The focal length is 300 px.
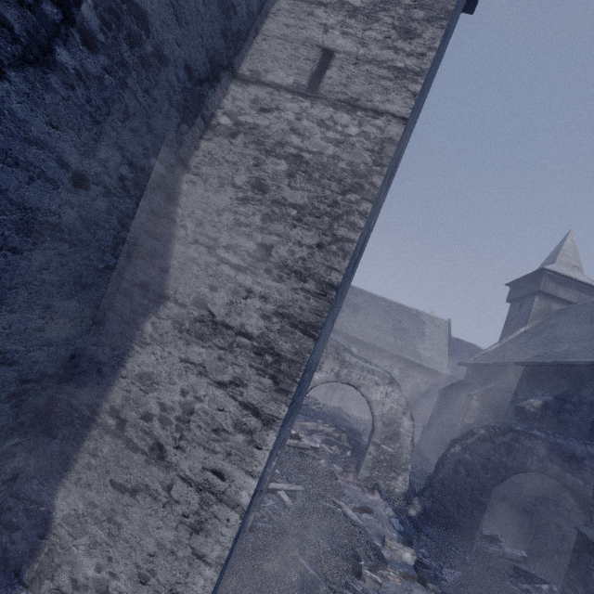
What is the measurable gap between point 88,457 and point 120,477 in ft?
1.45

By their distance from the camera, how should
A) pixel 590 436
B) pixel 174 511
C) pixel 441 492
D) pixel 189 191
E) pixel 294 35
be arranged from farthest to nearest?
pixel 590 436 > pixel 441 492 > pixel 294 35 > pixel 189 191 > pixel 174 511

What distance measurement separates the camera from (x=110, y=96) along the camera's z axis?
2.76 m

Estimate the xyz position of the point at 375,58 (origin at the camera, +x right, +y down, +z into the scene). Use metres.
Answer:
(1.07, -3.26, 4.07)

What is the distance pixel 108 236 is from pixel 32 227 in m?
0.75

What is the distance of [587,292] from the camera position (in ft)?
66.0

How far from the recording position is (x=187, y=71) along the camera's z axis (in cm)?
346

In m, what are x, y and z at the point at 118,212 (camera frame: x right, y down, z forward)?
(-1.97, -0.94, 3.28)

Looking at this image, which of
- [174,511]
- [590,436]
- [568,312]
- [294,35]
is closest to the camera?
[174,511]

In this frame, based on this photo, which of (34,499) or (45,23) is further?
(34,499)

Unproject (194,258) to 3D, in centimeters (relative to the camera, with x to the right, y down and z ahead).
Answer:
(-127, -48, 369)

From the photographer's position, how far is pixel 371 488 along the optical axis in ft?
33.7

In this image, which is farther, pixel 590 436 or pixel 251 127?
pixel 590 436

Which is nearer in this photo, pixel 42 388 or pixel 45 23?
pixel 45 23

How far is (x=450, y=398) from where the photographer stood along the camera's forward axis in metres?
20.3

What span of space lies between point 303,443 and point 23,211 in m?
10.2

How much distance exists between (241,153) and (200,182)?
67 centimetres

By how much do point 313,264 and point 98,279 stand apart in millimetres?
2448

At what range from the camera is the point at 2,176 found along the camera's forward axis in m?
2.23

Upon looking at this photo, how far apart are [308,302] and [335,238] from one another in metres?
0.84

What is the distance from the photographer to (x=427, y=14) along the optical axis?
163 inches

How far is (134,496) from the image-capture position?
3143mm

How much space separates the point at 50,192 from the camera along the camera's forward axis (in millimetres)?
2582
